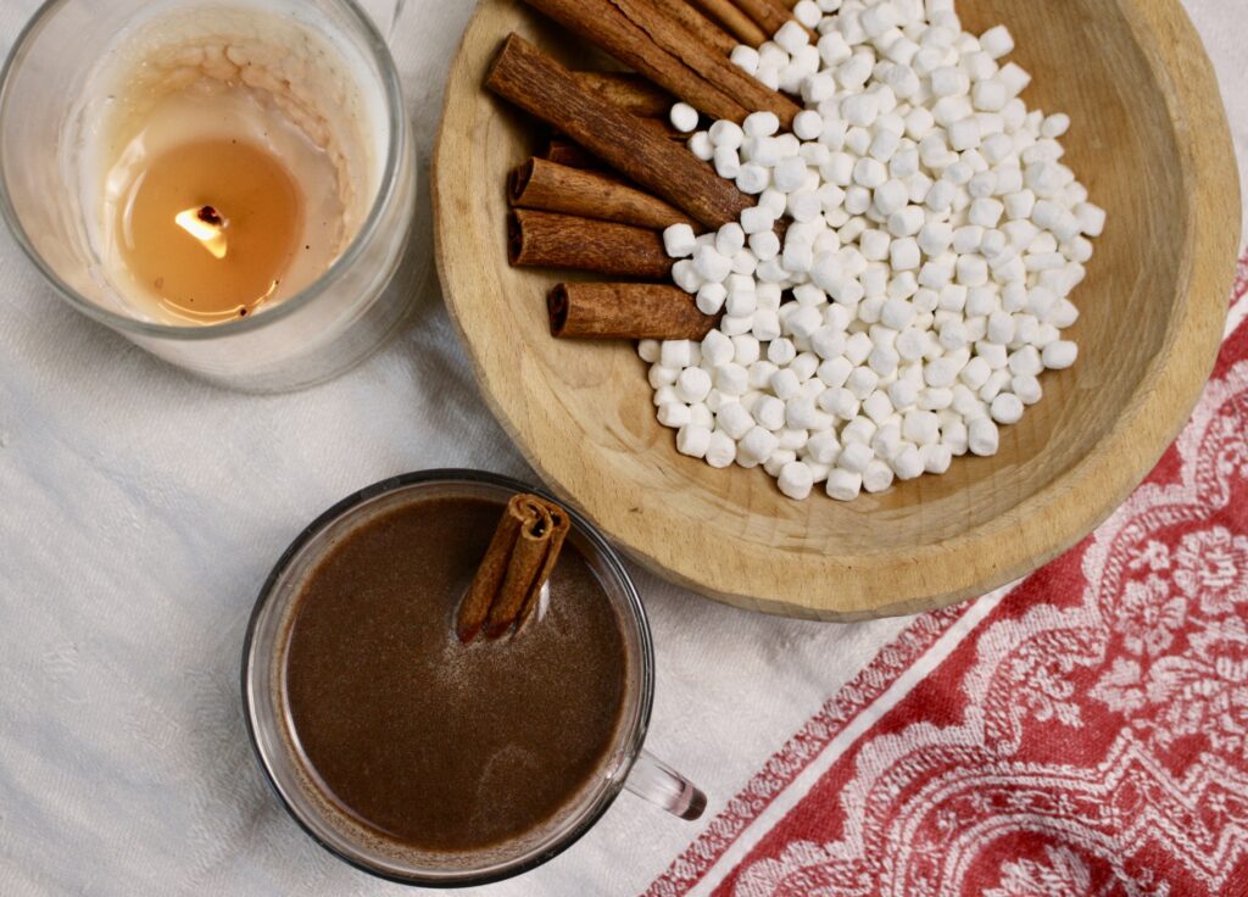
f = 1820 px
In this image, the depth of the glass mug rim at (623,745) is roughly 45.5 centimetres.
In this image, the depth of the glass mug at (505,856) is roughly 45.1 centimetres.
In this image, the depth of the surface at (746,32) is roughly 47.5 centimetres.
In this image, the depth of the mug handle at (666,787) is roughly 45.7 centimetres.
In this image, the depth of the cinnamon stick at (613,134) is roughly 45.3 centimetres.
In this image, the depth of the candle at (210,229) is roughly 46.7 centimetres.
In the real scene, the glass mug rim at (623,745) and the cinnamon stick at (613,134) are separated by 15.2 centimetres, point to point.
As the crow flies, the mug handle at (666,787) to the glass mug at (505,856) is 4.3 centimetres.
